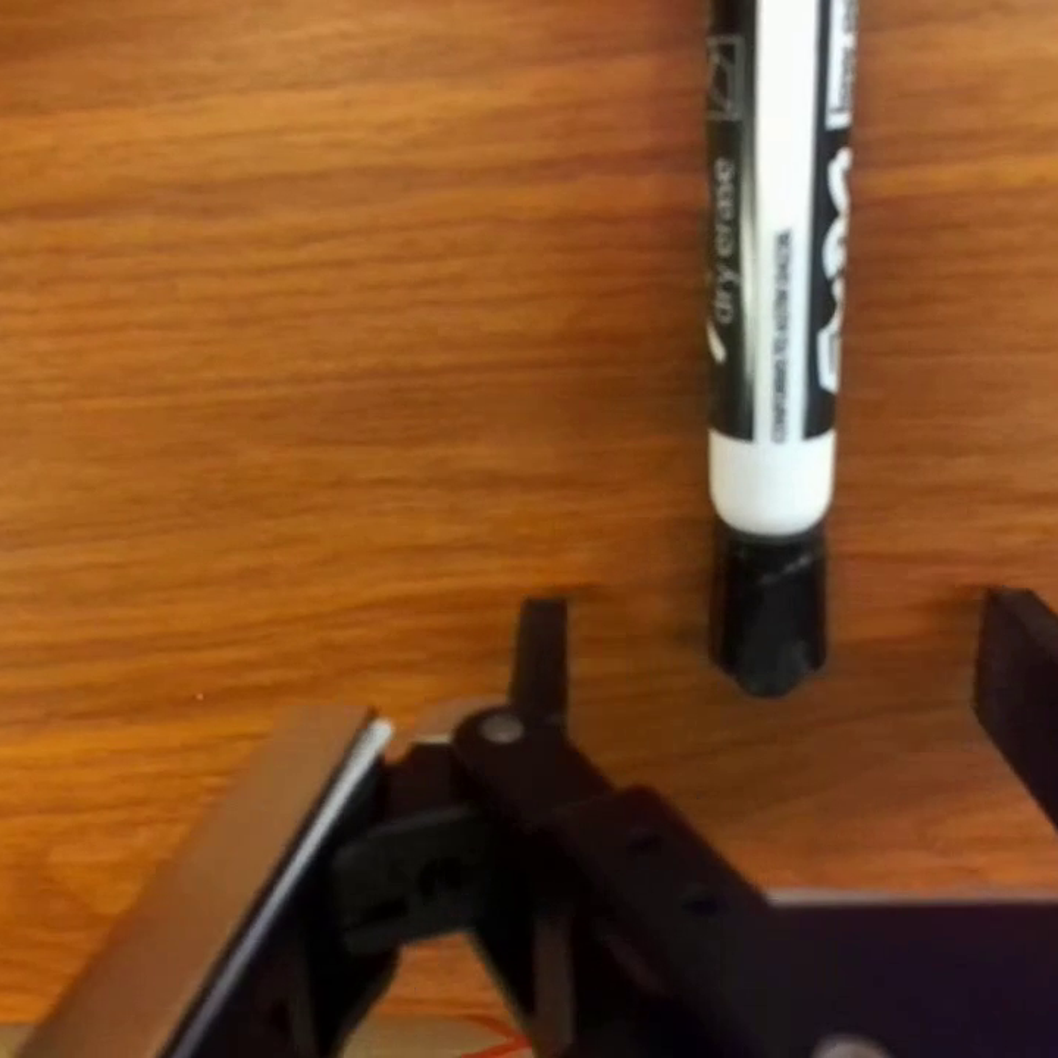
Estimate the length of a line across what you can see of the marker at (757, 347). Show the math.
Actual size ≈ 1.9 cm
Endpoints: (708, 347), (841, 348)
Apparent size = √((841 − 708)² + (348 − 347)²) = 133 px
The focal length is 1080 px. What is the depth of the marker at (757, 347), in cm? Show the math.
Distance = focal length × actual size / apparent size = 1080 × 1.9 / 133 = 15.4 cm
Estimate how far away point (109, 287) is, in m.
0.165
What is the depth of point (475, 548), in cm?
18.2
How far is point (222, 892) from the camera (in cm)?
9.4
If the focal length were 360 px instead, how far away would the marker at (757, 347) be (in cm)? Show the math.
Distance = focal length × actual size / apparent size = 360 × 1.9 / 133 = 5.1 cm
